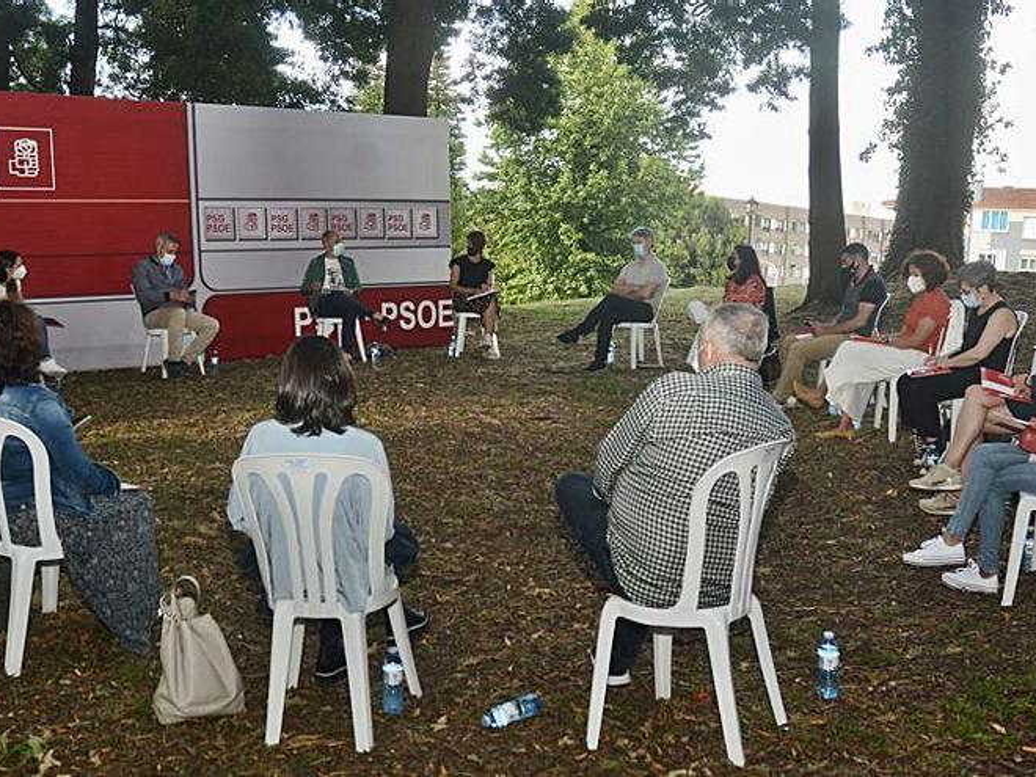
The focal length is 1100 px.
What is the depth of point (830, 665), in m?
3.559
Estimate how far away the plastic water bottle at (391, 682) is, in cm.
346.5
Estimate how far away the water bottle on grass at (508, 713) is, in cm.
342.8
